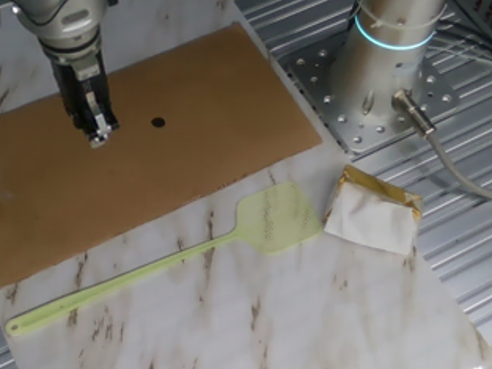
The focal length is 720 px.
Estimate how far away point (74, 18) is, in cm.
72.9
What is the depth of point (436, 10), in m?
1.037
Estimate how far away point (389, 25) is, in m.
1.051
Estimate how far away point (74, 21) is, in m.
0.732
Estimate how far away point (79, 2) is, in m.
0.715
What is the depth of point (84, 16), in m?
0.734
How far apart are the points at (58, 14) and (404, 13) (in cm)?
52.9
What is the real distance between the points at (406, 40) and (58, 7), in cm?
57.0
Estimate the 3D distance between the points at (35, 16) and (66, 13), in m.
0.033
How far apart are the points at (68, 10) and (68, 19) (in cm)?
1.3
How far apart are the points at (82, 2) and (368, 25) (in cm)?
51.4
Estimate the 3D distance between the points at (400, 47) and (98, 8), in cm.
52.5
